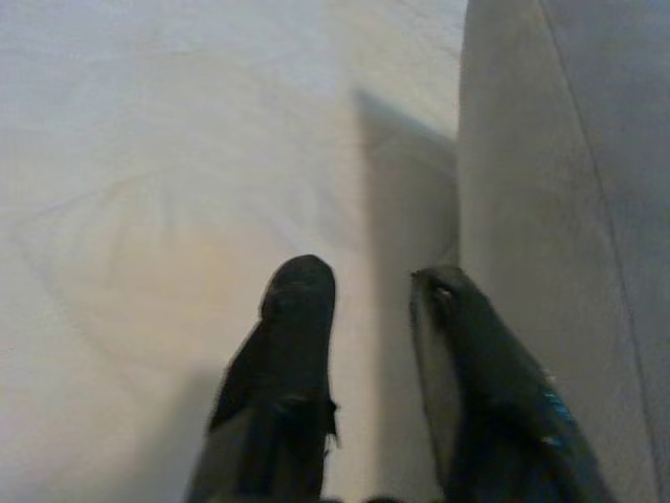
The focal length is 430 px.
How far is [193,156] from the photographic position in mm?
250

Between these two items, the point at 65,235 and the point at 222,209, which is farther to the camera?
the point at 222,209

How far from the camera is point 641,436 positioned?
0.363 feet

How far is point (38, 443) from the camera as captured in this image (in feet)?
0.48

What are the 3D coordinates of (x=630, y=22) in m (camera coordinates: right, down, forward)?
(0.127, -0.099, 0.185)

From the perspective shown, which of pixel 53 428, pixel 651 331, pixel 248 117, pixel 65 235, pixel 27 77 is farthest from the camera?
pixel 248 117

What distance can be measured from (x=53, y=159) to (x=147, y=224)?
0.186 feet

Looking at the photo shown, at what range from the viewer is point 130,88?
0.26 m

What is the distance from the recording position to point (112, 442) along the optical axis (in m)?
0.15

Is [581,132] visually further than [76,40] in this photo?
No

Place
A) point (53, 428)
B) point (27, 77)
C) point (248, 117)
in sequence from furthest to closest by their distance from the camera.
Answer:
point (248, 117) → point (27, 77) → point (53, 428)

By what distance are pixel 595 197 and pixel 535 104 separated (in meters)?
0.06

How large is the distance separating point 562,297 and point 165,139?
221 mm

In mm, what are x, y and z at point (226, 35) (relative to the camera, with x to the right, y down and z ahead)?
(-91, -176, 347)

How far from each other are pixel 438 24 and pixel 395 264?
0.45 meters

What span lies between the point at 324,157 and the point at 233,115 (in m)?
0.07

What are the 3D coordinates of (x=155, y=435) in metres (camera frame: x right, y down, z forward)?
(-0.069, 0.070, 0.161)

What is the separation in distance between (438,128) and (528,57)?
0.642 feet

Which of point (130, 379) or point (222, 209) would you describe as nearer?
point (130, 379)

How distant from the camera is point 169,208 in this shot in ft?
0.73

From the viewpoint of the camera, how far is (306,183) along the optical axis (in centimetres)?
27.6

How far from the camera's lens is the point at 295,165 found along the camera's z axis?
282 mm

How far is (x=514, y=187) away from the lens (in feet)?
0.58
